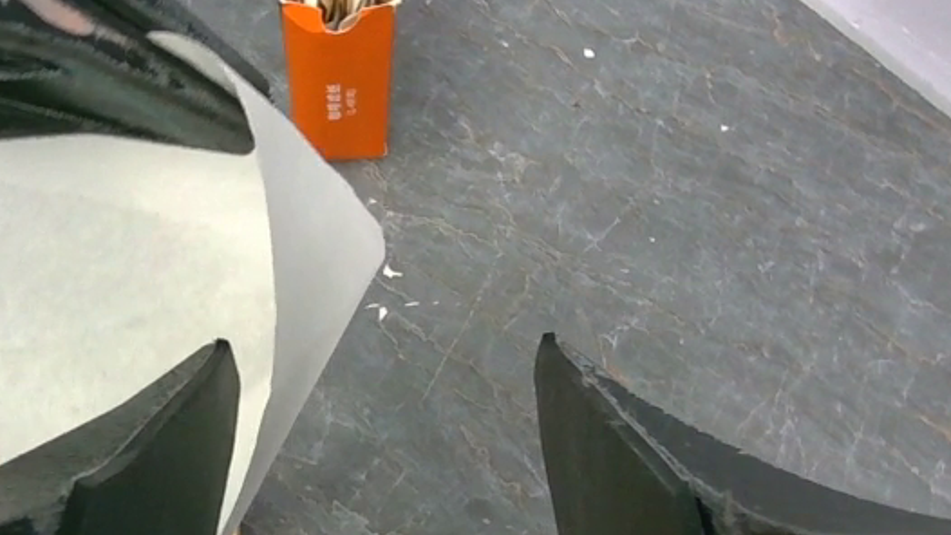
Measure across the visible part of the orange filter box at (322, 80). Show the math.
Physical span ≈ 5.1 cm
Edge pixels: (287, 79), (388, 83)
Span in pixels = √((388 − 287)² + (83 − 79)²) = 101 px
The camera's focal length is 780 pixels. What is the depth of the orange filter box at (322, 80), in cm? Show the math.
Depth = focal length × physical span ÷ span in pixels = 780 × 5.1 ÷ 101 = 39.4 cm
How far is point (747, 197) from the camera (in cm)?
47.2
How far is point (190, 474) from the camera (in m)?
0.12
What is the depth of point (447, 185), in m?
0.47
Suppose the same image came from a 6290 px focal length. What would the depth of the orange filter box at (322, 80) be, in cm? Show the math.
Depth = focal length × physical span ÷ span in pixels = 6290 × 5.1 ÷ 101 = 317.6 cm
